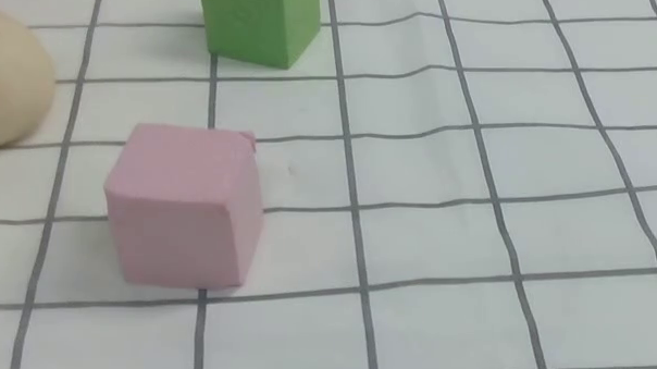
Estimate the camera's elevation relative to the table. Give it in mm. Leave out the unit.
207
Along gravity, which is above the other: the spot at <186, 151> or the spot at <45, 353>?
spot at <186, 151>
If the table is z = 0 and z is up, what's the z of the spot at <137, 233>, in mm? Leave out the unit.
21
